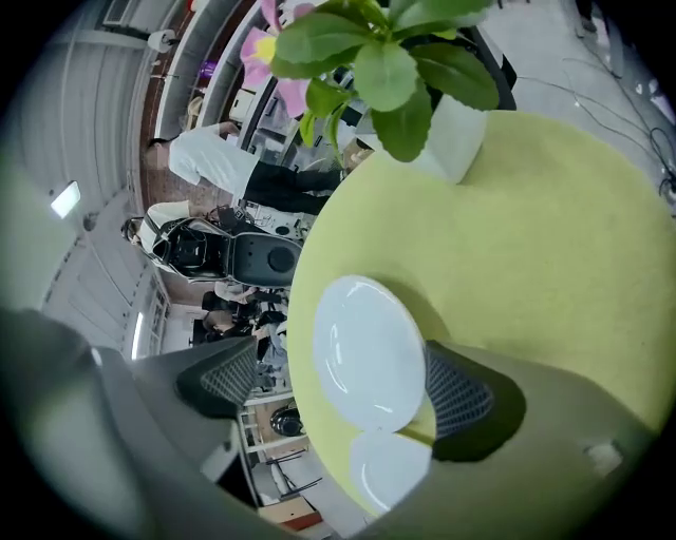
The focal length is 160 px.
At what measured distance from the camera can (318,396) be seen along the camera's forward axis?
0.617ft

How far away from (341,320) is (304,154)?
1.58 m

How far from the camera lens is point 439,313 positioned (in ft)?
0.31

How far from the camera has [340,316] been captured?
0.530 feet

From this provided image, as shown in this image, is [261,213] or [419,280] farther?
[261,213]

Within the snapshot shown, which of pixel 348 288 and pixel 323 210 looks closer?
pixel 348 288

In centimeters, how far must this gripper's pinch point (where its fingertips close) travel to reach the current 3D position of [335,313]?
6.1

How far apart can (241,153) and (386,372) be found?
4.433 ft

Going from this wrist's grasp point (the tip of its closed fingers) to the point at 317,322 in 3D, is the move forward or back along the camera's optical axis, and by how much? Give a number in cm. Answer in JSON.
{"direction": "forward", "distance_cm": 8.0}

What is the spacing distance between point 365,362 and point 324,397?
110 mm

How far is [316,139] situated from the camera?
164.8 cm

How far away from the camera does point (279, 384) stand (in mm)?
1885

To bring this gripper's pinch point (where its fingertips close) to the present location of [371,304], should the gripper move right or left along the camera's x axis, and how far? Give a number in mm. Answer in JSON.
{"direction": "right", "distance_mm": 34}

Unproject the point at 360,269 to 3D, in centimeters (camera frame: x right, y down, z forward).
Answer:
(2.3, 0.5, 16.4)

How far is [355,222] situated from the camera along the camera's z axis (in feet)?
0.59

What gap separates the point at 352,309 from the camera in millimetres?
148

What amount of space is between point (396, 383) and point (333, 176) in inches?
55.45

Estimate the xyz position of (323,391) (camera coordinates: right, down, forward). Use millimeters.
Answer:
(-20, 170, 180)

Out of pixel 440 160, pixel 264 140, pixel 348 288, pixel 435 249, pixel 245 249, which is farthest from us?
pixel 264 140

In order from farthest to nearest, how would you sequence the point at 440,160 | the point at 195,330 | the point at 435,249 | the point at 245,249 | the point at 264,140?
the point at 195,330
the point at 264,140
the point at 245,249
the point at 435,249
the point at 440,160

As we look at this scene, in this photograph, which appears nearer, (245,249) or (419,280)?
(419,280)

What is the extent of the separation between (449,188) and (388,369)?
14.6 centimetres

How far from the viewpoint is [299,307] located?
26.9 cm

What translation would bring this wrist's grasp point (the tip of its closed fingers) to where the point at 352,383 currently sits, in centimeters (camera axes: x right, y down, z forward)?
(2.0, 6.5, 3.0)

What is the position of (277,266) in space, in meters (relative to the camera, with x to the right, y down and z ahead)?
(-0.371, 0.010, 0.929)

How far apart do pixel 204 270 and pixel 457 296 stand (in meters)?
1.07

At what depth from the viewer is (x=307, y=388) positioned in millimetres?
214
